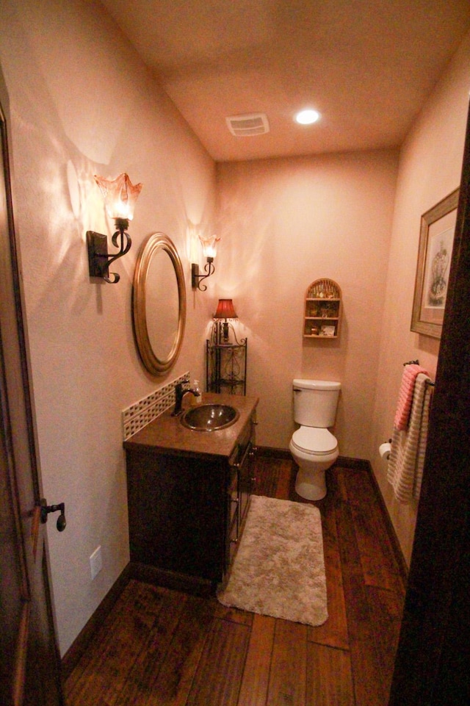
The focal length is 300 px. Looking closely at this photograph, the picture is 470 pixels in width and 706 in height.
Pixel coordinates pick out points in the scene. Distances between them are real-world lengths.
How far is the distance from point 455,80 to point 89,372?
2.13 metres

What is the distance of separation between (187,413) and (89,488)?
70 cm

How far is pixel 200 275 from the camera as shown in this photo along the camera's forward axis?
239cm

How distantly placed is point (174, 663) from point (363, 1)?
2805mm

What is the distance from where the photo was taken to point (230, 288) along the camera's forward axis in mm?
2789

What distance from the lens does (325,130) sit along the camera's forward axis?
2.07 metres

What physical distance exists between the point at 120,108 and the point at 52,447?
148cm

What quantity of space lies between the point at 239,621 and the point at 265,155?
3.11m

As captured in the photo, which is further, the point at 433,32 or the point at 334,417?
the point at 334,417

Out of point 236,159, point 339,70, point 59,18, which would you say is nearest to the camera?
point 59,18

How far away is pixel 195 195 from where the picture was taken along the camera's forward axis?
222cm

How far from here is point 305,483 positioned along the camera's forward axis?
2.36 m

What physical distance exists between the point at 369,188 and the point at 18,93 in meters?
2.35

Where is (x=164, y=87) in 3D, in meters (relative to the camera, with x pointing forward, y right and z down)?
(1.68, -0.40, -1.50)

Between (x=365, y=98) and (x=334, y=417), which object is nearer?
(x=365, y=98)

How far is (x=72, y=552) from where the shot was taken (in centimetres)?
120

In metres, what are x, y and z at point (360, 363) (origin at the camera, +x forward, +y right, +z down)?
(2.61, 1.09, 0.09)

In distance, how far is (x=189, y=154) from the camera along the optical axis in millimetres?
2084

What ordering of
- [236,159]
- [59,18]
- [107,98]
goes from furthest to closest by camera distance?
[236,159]
[107,98]
[59,18]

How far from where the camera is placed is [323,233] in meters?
2.53

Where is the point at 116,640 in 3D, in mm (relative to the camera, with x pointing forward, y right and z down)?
(1328, -528, 1278)

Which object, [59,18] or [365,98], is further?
[365,98]

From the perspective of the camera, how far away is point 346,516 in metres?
2.16
